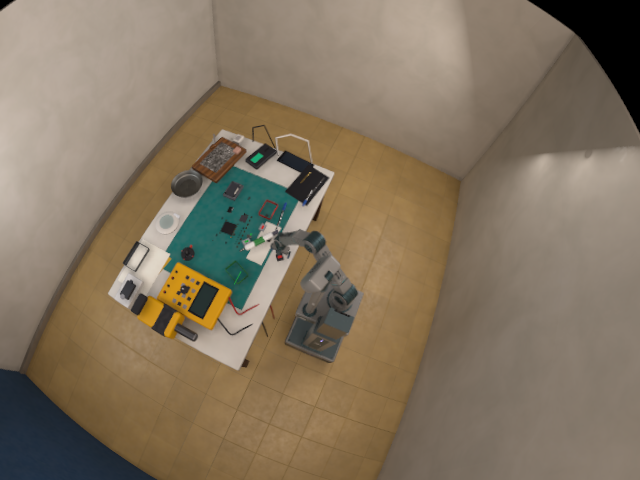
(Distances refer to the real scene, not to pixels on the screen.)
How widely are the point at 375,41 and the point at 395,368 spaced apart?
3.17m

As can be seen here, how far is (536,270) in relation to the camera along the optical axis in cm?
158.3

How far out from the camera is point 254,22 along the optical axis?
2.83m

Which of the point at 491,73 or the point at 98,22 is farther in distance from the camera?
the point at 491,73

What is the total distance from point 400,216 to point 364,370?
168.9cm

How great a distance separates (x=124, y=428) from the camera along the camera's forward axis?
6.620 feet

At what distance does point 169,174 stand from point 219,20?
6.434ft

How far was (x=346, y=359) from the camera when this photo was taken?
8.597 feet

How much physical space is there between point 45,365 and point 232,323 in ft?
7.59

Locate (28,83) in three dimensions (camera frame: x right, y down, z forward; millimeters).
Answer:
(-2044, -1098, 1271)

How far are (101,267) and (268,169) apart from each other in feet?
6.57

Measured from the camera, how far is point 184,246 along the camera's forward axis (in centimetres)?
206.1

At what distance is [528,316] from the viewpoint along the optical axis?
1.49m

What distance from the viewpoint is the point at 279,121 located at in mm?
3691

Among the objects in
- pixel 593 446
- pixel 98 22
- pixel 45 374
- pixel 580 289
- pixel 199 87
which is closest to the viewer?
pixel 593 446

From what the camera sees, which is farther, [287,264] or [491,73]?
[491,73]

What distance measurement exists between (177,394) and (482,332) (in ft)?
8.23

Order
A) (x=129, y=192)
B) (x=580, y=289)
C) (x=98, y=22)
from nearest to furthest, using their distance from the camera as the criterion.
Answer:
(x=580, y=289) → (x=98, y=22) → (x=129, y=192)

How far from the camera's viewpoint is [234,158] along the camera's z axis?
2389 millimetres

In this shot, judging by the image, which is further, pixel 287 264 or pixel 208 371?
pixel 208 371

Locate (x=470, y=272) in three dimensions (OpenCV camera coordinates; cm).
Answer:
(133.6, 28.8, 251.4)

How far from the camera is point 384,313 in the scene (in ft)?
9.35

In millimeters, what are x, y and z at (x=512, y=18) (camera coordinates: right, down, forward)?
(1652, -1901, 1805)
